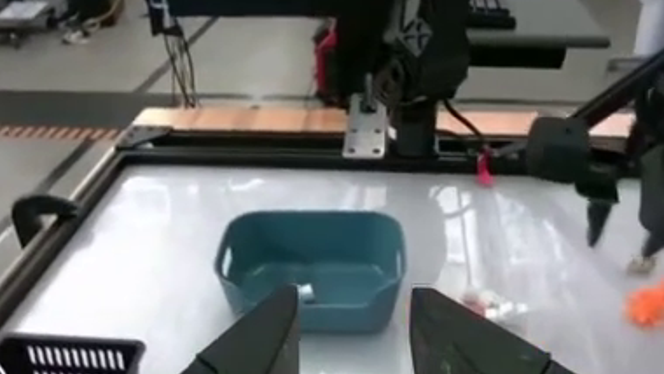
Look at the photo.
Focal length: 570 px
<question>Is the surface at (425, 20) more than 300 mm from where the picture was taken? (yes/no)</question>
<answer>Yes.</answer>
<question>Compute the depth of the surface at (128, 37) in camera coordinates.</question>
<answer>The photo places the surface at (128, 37) at a depth of 3919 mm.</answer>
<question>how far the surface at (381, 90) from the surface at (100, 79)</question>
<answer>Taking depth into account, the surface at (381, 90) and the surface at (100, 79) are 3040 mm apart.</answer>
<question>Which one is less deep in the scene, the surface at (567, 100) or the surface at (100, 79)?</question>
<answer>When the surface at (567, 100) and the surface at (100, 79) are compared by distance to the camera, the closer is the surface at (567, 100).</answer>
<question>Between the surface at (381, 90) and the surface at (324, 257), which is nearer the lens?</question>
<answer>For the surface at (324, 257) versus the surface at (381, 90), closer to the camera is the surface at (324, 257).</answer>
